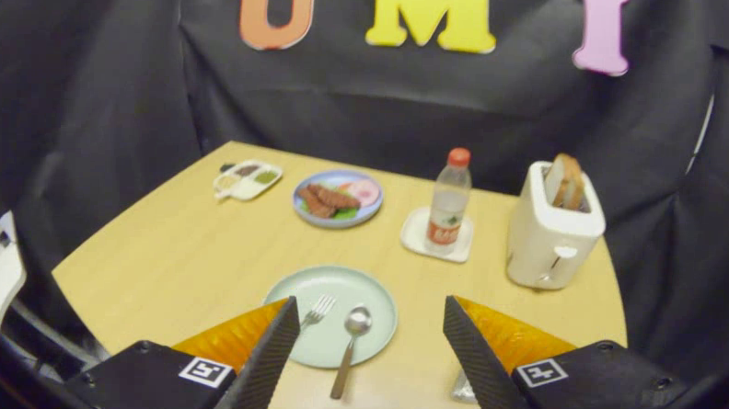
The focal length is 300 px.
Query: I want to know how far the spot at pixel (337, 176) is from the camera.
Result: Measured from the camera, the spot at pixel (337, 176) is 75.3 cm away.
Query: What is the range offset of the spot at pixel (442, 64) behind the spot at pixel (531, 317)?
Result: Relative to the camera, the spot at pixel (442, 64) is deeper than the spot at pixel (531, 317) by 27.5 cm.
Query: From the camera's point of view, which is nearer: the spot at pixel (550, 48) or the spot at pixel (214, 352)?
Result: In the depth comparison of the spot at pixel (550, 48) and the spot at pixel (214, 352), the closer one is the spot at pixel (214, 352).
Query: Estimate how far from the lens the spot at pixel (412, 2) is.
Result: The camera depth at the spot at pixel (412, 2) is 56.6 cm.
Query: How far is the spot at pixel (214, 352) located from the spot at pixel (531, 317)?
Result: The spot at pixel (214, 352) and the spot at pixel (531, 317) are 45.3 cm apart.
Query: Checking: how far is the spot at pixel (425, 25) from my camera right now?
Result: The camera's distance to the spot at pixel (425, 25) comes out to 59.8 cm.
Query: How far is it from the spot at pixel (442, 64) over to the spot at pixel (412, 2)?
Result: Taking depth into account, the spot at pixel (442, 64) and the spot at pixel (412, 2) are 21.0 cm apart.
